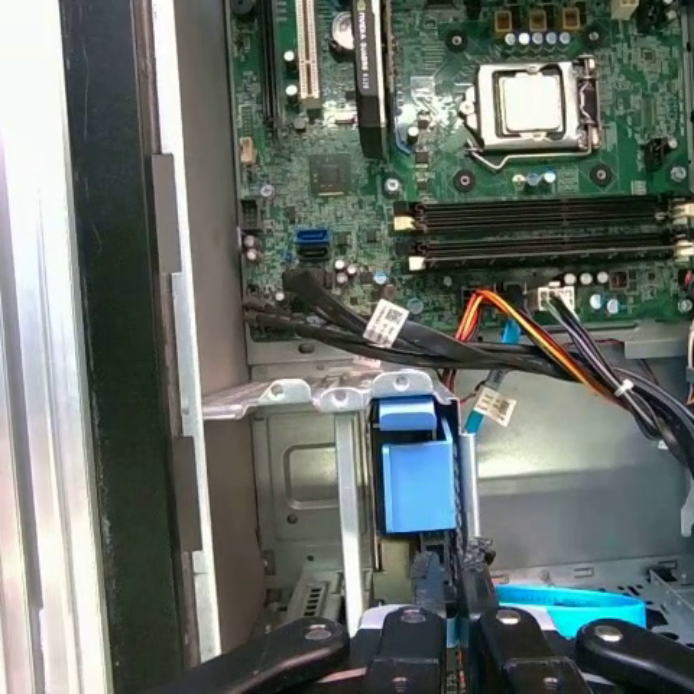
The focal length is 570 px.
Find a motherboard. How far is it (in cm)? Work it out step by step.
Pixel: (435, 151)
Edges: (237, 164), (687, 164)
Size in pixels = 687 − 237 = 450 px
Physical size ≈ 24.7 cm
Distance = focal length × physical size ÷ size in pixels = 570 × 24.7 ÷ 450 = 31.3 cm
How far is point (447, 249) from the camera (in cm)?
30.1
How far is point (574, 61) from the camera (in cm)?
31.0
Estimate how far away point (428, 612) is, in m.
0.116
